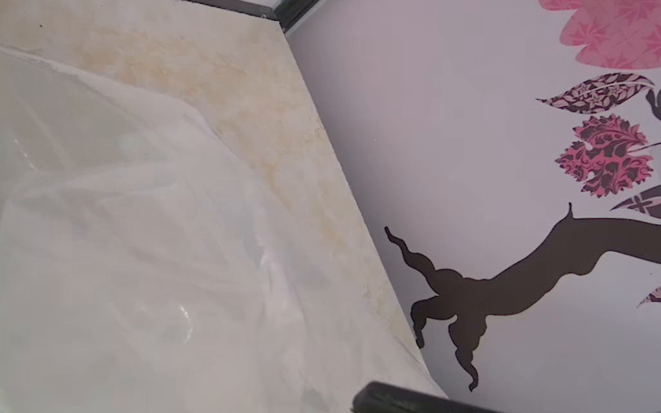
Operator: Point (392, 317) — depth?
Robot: 636 millimeters or so.
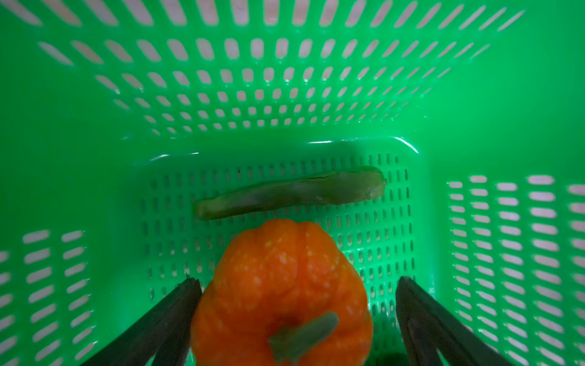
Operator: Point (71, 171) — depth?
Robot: 85 millimeters or so.
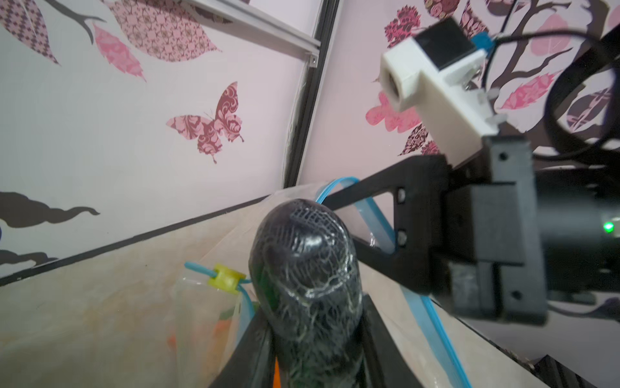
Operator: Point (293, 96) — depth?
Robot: 657 millimeters or so.
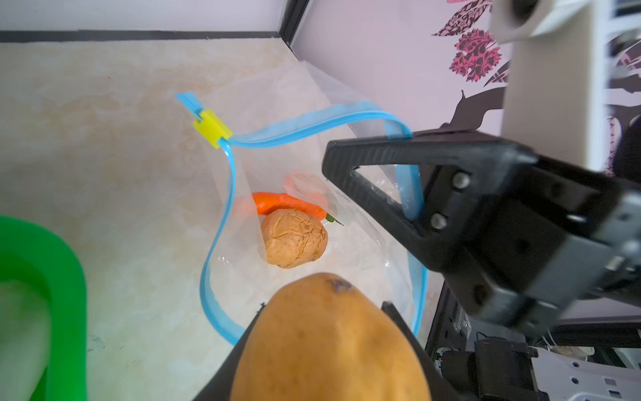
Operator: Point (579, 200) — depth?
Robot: 79 millimeters or so.
